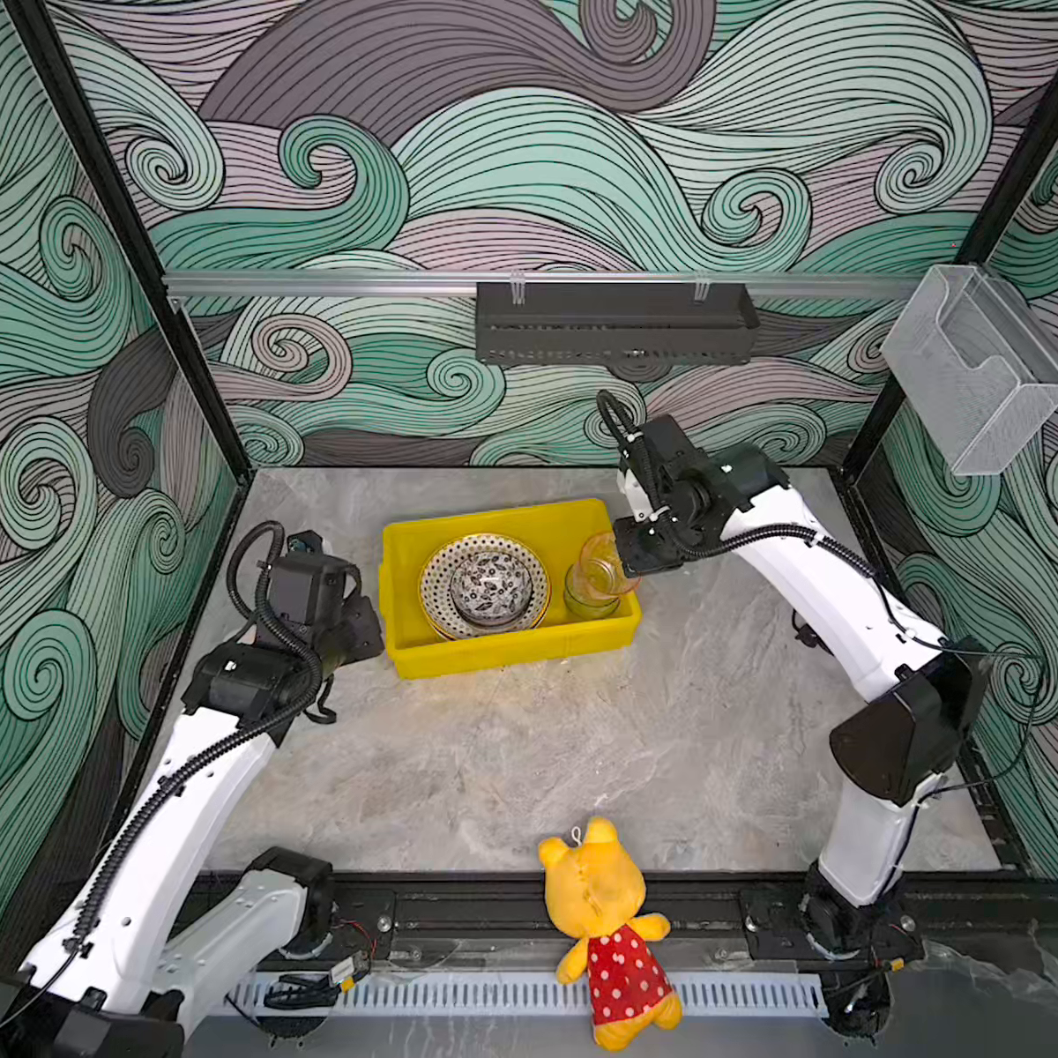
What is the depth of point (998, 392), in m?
0.76
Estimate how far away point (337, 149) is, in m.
0.83
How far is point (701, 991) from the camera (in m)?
0.71
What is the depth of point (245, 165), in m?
0.85
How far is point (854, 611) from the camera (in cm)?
49.3
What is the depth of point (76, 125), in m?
0.79
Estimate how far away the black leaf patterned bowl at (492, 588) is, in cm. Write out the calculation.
Endpoints: (492, 551), (492, 625)
Real size: about 10.9 cm
Size in pixels = 625 - 551 = 74 px
Focal length: about 640 px
Depth = focal length * real size / size in pixels = 640 * 10.9 / 74 = 94.3 cm
